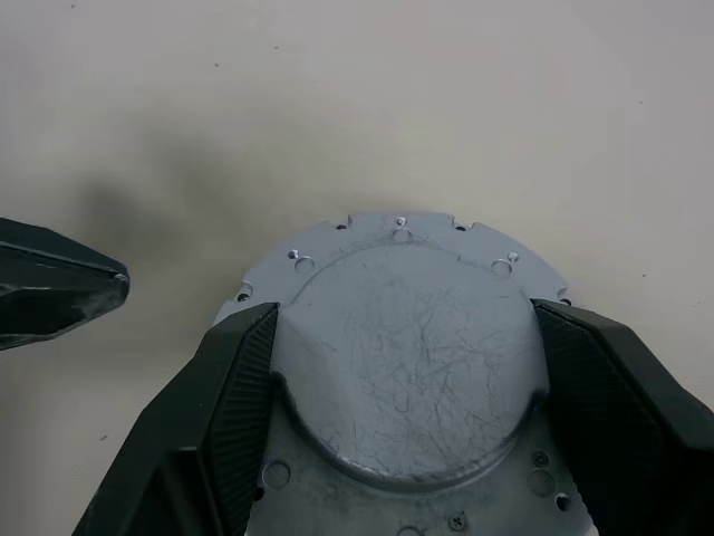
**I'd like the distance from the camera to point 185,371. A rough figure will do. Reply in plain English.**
The depth of point 185,371 is 0.07 m.

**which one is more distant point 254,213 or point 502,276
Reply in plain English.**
From the camera's viewpoint, the farther of point 254,213 and point 502,276 is point 254,213.

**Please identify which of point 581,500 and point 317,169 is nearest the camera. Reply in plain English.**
In the comparison between point 581,500 and point 317,169, the closer to the camera is point 581,500.

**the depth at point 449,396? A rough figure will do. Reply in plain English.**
In camera coordinates, point 449,396 has a depth of 0.08 m.

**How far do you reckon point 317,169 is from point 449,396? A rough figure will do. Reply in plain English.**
The distance separating point 317,169 and point 449,396 is roughly 0.10 m.

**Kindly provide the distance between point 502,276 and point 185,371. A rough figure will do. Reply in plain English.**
Measured point to point, point 502,276 and point 185,371 are 0.07 m apart.

